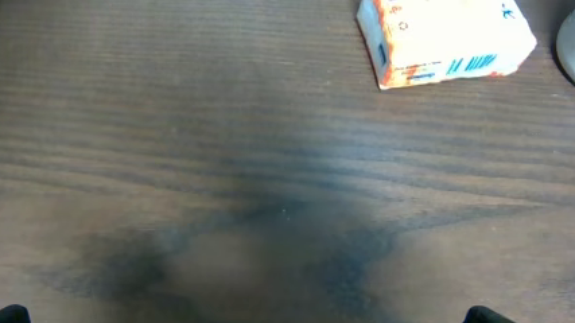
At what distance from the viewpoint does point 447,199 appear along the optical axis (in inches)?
8.28

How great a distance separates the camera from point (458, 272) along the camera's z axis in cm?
19.6

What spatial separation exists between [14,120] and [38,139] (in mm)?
18

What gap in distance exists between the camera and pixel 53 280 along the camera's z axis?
0.18 m

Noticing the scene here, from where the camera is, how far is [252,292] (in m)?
0.18

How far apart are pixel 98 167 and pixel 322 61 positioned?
0.13 m

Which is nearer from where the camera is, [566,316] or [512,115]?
[566,316]

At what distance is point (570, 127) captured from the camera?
0.766 ft

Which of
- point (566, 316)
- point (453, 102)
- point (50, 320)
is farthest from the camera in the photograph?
point (453, 102)

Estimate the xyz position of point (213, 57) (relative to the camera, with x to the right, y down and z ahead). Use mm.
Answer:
(-40, -56, 235)

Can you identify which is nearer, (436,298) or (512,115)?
(436,298)

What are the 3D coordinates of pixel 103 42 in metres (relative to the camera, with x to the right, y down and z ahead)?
(-0.102, -0.066, 0.233)

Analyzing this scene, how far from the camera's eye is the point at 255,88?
0.748 ft

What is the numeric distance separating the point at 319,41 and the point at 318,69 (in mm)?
19

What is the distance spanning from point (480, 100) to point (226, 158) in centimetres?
13.4

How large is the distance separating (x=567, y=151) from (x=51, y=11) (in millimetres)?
283

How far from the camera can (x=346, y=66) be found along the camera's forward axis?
0.24 meters

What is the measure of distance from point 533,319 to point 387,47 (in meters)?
0.14

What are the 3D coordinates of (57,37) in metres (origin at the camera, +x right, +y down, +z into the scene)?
(-0.128, -0.069, 0.232)

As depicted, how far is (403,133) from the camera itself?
0.22 meters

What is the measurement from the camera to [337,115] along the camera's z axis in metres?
0.23

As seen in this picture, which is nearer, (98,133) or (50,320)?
(50,320)

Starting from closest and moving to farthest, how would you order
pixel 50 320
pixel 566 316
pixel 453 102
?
pixel 50 320 → pixel 566 316 → pixel 453 102
